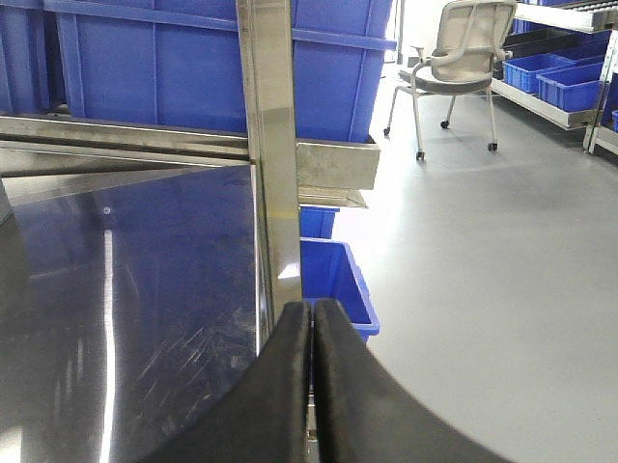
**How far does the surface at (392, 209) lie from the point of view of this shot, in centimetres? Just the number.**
230.3

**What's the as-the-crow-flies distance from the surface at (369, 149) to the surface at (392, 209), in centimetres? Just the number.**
161.5

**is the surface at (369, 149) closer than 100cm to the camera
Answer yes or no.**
yes

